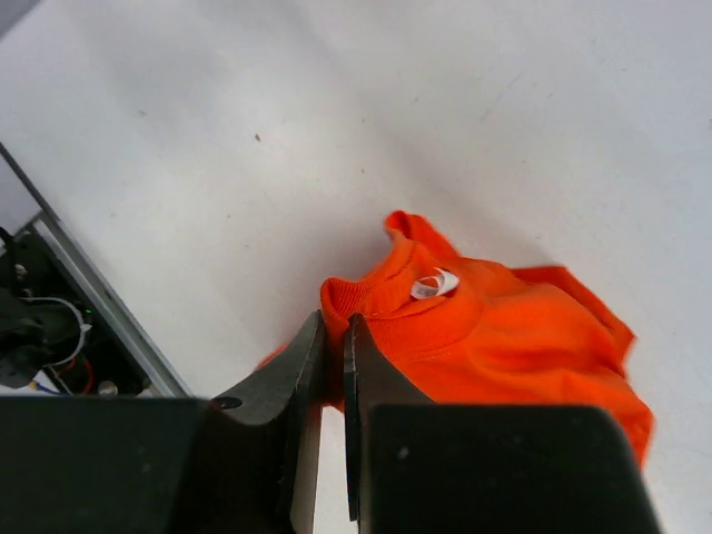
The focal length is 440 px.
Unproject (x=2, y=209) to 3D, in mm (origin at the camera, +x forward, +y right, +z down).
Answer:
(441, -362, -65)

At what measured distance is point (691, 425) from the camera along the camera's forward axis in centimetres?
38.5

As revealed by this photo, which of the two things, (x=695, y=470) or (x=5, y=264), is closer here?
(x=695, y=470)

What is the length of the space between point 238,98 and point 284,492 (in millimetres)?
414

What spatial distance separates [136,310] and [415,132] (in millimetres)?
323

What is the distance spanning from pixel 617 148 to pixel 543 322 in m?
0.175

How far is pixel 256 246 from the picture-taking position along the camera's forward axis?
420 millimetres

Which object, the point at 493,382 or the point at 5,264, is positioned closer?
the point at 493,382

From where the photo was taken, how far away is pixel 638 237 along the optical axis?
0.385 meters

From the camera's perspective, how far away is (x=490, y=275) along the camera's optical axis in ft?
1.220

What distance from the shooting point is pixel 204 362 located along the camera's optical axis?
1.401 ft

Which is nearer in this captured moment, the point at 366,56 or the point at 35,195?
the point at 366,56

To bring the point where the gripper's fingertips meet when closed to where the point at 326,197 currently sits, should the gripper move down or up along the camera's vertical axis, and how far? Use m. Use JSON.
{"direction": "up", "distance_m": 0.088}

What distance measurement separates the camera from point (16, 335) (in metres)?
0.327

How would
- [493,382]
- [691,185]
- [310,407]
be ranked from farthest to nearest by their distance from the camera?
[691,185] > [493,382] > [310,407]

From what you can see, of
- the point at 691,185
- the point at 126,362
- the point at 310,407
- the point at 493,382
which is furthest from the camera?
the point at 126,362

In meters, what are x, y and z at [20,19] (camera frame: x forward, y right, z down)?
(0.438, -0.339, -0.257)

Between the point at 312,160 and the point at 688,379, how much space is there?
0.395 meters

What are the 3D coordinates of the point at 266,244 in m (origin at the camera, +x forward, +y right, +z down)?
(0.419, -0.086, -0.028)

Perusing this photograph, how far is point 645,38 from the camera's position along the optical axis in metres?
0.381

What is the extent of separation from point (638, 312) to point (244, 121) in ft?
1.327

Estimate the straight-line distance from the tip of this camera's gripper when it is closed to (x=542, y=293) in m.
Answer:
0.262

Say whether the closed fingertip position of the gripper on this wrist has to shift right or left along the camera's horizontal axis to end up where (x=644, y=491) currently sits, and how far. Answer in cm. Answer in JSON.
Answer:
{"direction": "right", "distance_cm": 2.6}

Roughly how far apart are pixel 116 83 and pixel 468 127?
0.348 metres

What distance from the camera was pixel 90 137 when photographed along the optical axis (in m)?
0.433

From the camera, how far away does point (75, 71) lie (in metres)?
0.433

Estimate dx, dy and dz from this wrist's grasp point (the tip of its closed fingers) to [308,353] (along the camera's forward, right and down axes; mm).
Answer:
(-42, -5, 3)
